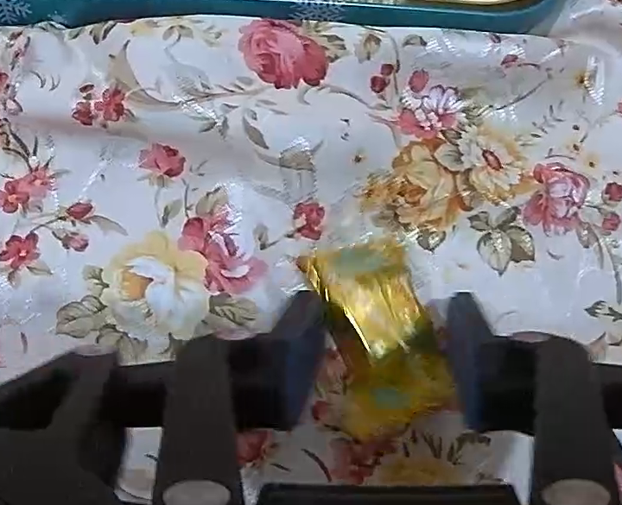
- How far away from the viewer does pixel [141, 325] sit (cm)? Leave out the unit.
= 16.8
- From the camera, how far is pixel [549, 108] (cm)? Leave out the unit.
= 20.0
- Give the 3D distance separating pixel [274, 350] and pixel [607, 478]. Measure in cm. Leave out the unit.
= 6.1
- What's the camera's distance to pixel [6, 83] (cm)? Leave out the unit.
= 17.1
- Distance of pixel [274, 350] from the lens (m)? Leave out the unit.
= 0.110
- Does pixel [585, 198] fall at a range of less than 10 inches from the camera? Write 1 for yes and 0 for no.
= 1
